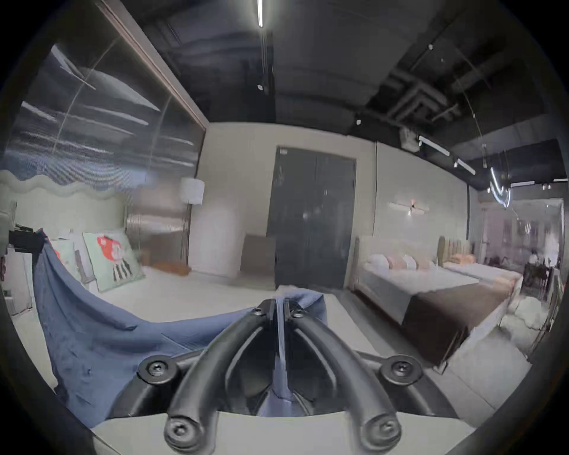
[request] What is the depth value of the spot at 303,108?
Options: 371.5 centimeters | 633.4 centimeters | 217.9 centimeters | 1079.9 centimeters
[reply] 217.9 centimeters
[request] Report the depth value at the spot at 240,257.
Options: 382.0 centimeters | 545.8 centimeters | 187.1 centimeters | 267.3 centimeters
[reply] 267.3 centimeters
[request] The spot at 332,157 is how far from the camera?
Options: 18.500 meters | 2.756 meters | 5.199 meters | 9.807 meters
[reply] 2.756 meters
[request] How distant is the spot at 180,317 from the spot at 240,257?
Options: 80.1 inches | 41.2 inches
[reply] 80.1 inches
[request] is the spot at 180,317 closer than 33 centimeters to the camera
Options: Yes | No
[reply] No
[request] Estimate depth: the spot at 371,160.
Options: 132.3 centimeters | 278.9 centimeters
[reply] 278.9 centimeters
